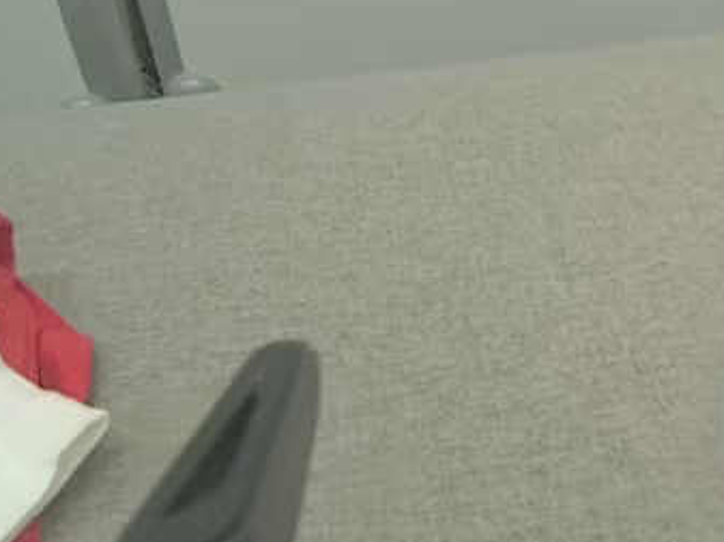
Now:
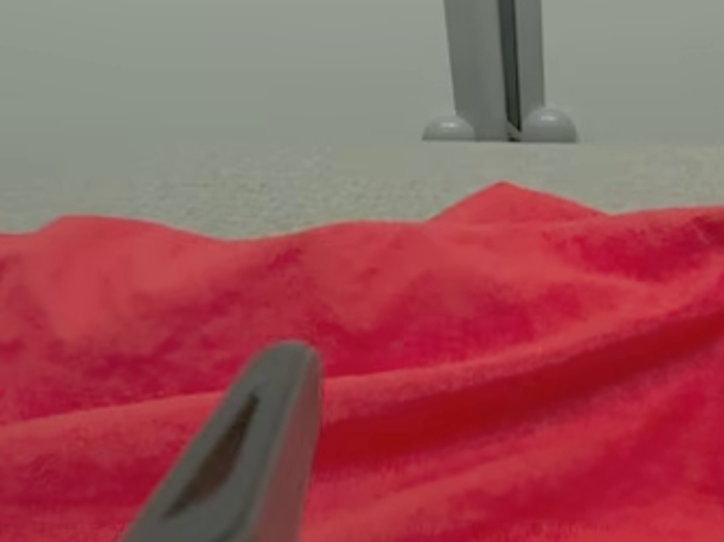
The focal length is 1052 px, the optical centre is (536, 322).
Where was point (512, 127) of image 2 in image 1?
[154, 88]
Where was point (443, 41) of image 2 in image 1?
[54, 9]
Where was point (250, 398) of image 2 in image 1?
on the gripper
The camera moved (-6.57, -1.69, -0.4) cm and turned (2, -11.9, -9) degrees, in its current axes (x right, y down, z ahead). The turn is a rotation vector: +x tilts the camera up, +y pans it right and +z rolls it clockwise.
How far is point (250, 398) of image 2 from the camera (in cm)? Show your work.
In image 1: it moves with the camera, so can't triangulate
Depth by eye ≈ 9.6 cm
